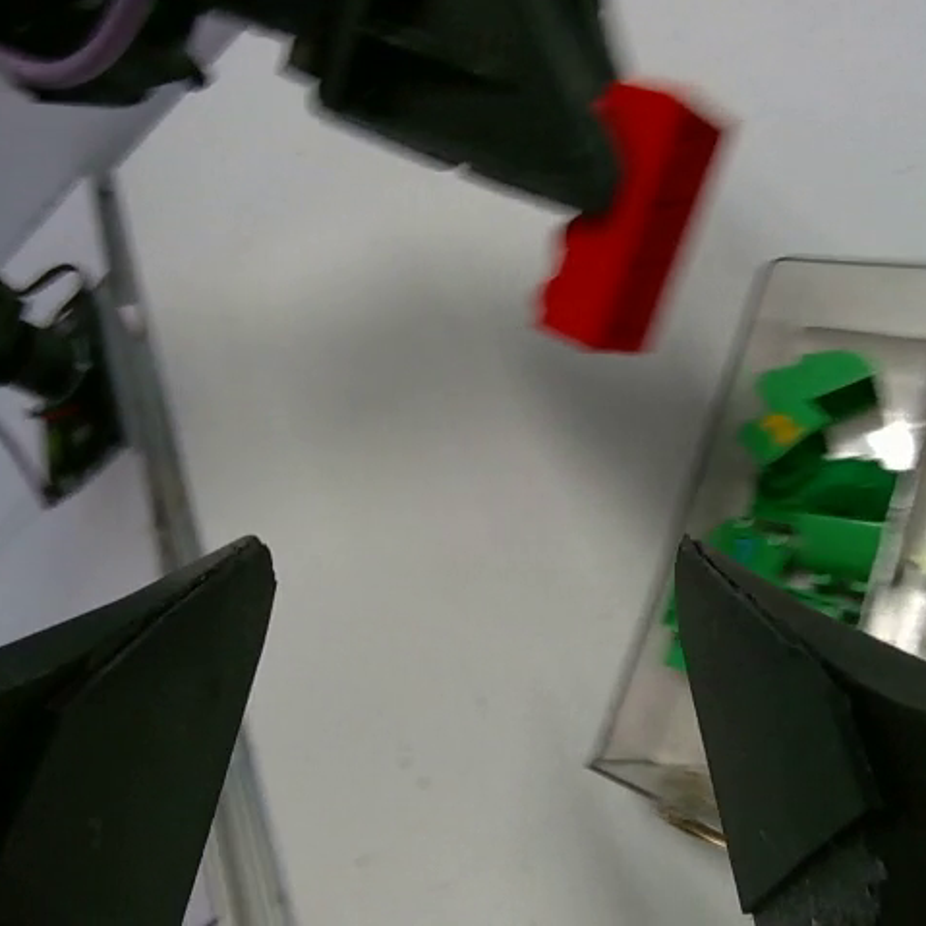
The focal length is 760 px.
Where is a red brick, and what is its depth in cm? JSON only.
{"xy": [633, 215], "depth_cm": 18.3}
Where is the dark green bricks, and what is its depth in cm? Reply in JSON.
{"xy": [814, 482], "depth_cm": 32.1}
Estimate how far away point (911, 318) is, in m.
0.326
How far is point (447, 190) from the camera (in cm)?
54.0
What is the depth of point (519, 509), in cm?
42.2
